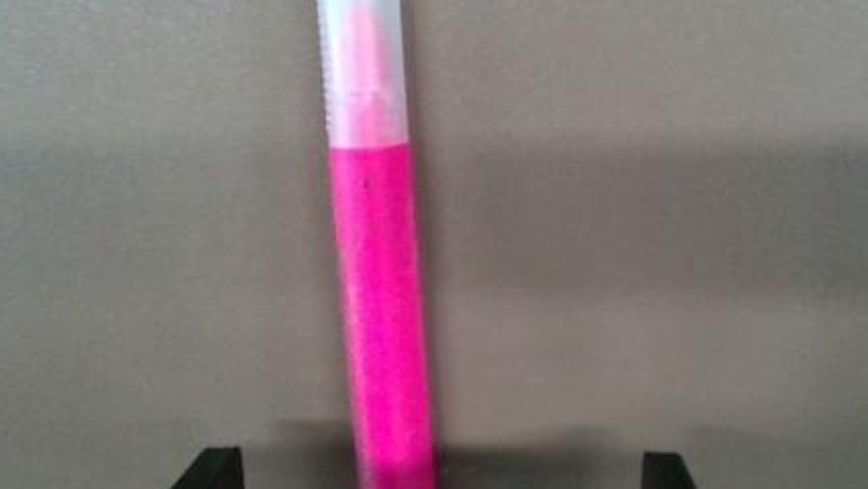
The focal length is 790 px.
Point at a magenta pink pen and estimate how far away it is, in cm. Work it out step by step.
Position in the image: (359, 7)
Edges: (341, 284), (418, 278)
Apparent span = √((418 - 341)² + (284 - 278)²) = 77 px
Real span ≈ 1.5 cm
Distance = focal length × real span / apparent span = 790 × 1.5 / 77 = 15.4 cm
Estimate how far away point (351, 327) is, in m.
0.15
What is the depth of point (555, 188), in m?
0.16
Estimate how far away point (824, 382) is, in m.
0.16
